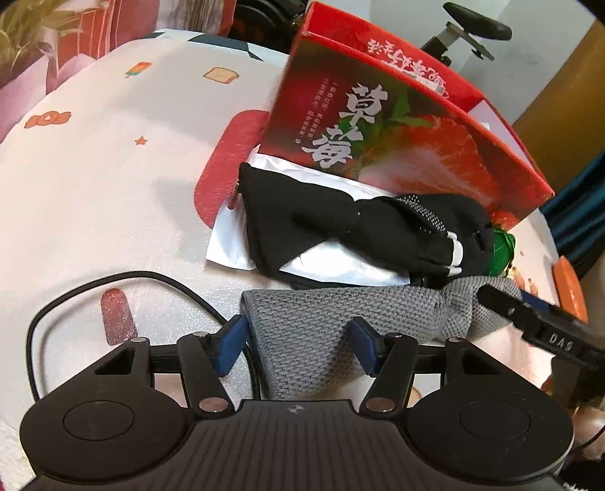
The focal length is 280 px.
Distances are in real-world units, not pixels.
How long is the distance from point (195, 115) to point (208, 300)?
19.7cm

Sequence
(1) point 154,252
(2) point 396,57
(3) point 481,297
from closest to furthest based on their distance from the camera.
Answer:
(1) point 154,252, (3) point 481,297, (2) point 396,57

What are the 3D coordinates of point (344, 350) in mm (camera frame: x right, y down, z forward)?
(25, 52, 146)

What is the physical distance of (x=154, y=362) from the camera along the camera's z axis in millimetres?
86

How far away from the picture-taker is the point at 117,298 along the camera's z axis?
0.15 meters

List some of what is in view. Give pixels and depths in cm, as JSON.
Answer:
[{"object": "printed tablecloth", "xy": [114, 189], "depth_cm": 18.3}, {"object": "red strawberry-print cardboard box", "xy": [397, 140], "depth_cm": 20.7}]

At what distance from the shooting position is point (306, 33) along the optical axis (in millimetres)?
144

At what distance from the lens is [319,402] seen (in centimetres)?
6.2

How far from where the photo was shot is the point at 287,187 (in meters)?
0.17

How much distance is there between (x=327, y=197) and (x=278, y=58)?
371mm

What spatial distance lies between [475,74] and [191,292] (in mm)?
1248

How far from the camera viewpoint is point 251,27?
695 mm

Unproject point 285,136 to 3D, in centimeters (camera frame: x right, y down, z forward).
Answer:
(-1.0, -9.7, 21.9)

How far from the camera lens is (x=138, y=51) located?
0.962 feet

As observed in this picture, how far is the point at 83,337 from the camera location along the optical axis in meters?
0.13

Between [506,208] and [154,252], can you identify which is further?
[506,208]

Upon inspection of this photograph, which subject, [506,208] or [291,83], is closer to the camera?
[291,83]

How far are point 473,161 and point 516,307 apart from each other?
131 mm
